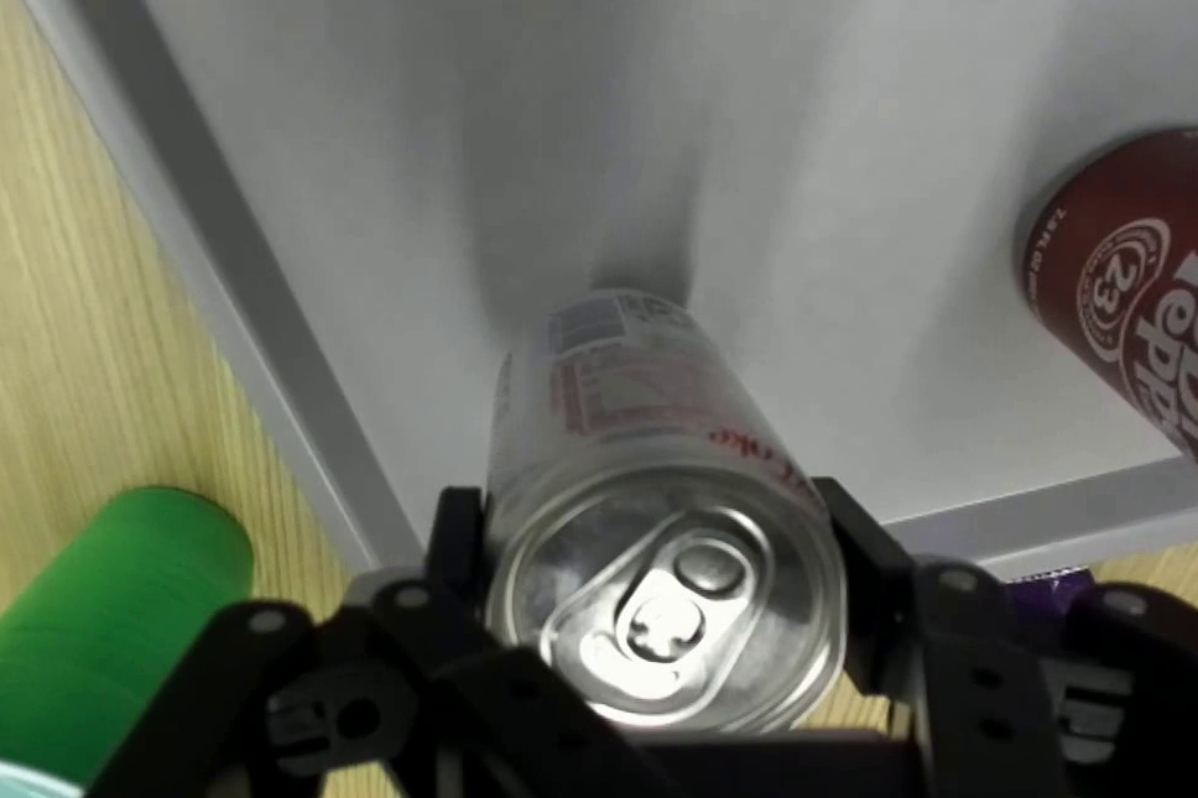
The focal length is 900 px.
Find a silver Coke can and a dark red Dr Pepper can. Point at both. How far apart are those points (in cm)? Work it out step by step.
Silver Coke can: pixel (642, 385), depth ≈ 15.7 cm
Dark red Dr Pepper can: pixel (1155, 296), depth ≈ 18.3 cm
Offset in the image plane ≈ 11.0 cm
Depth offset = 18.3 - 15.7 = 2.6 cm
Total distance = √(offset in the image plane² + depth offset²) = √(11.0² + 2.6²) = 11.3 cm
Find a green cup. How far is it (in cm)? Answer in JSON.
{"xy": [79, 631], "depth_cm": 22.8}
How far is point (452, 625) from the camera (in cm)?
11.3
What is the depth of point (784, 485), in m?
0.134
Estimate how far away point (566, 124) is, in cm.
22.4
